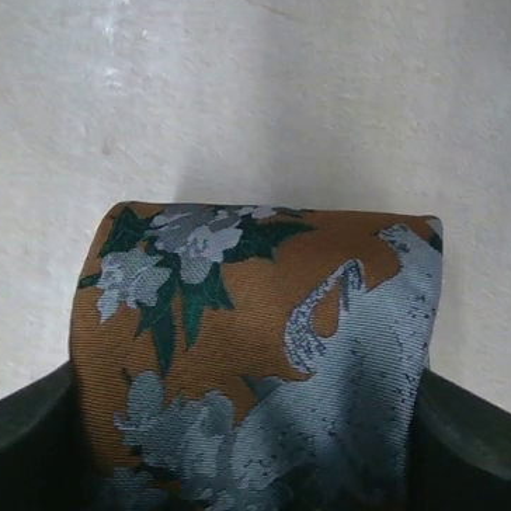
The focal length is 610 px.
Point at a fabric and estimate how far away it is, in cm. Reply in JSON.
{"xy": [256, 309], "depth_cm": 9.7}
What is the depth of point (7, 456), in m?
0.072
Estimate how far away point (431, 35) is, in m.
0.145
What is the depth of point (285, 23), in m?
0.147
